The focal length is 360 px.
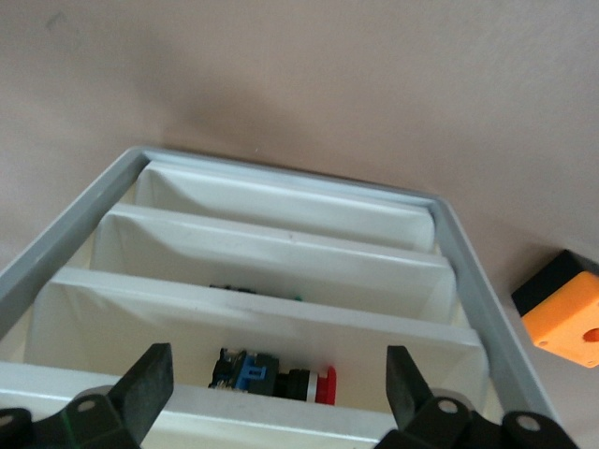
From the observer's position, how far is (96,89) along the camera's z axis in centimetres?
30.2

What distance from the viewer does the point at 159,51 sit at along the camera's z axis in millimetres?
280

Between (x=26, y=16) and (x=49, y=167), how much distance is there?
0.441 feet

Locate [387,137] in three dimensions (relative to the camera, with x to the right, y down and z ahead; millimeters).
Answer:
(71, -76, 303)

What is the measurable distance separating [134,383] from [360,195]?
24.3cm

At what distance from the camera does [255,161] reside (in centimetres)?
32.8

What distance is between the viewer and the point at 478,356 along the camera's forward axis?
20.6 centimetres

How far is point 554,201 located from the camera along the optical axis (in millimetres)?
321

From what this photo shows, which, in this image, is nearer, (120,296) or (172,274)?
(120,296)

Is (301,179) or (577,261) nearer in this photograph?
(301,179)

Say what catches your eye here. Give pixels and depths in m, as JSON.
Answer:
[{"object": "emergency stop button", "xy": [273, 373], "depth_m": 0.227}]

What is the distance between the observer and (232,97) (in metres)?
0.296

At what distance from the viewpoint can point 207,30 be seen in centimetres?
26.8

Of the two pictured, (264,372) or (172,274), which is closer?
(264,372)

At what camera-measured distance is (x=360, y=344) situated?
21.6 cm

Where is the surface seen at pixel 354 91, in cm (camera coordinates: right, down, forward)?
(4.1, -10.8, 28.4)

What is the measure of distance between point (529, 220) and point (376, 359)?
220mm

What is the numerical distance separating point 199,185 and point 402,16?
0.205m
